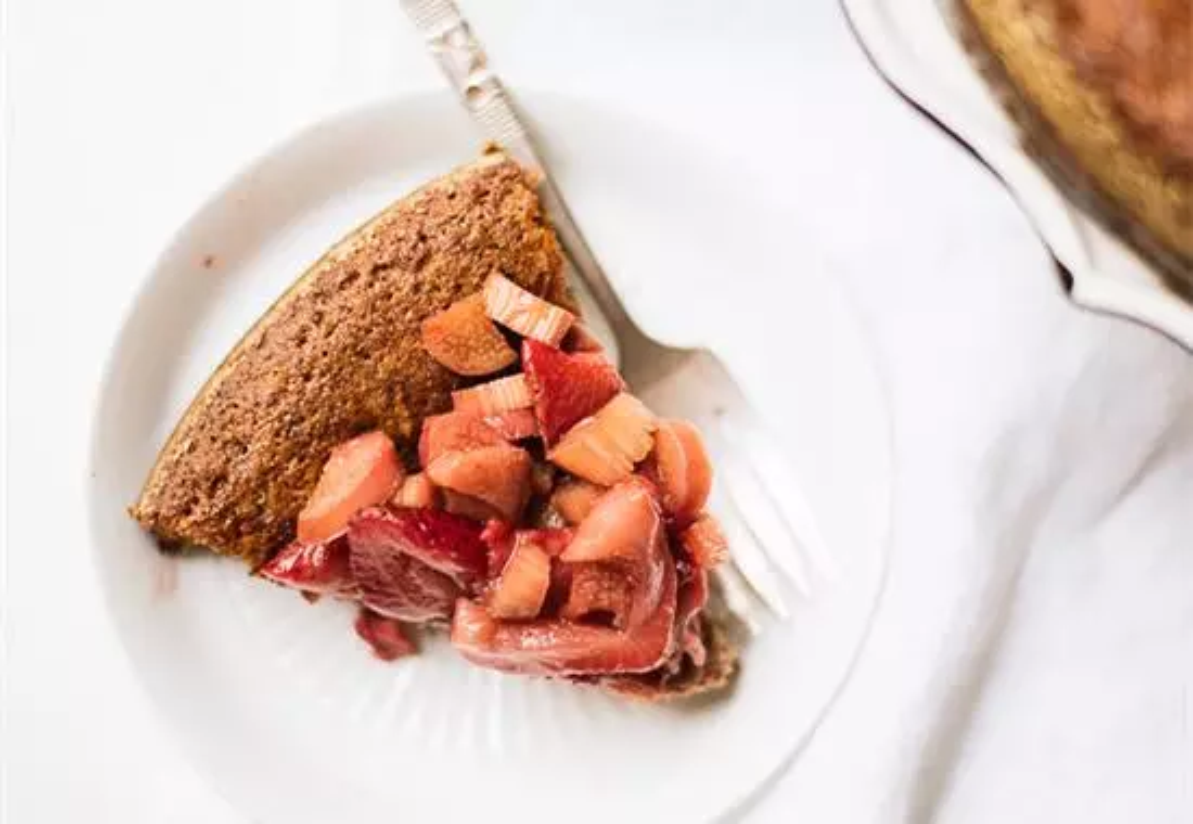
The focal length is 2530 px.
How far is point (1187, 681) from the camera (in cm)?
52.2
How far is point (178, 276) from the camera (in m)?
0.56
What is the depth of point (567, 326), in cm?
54.0
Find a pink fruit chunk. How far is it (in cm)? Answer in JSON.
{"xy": [569, 640], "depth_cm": 52.5}
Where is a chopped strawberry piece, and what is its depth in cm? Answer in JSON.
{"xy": [415, 562], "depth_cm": 53.1}
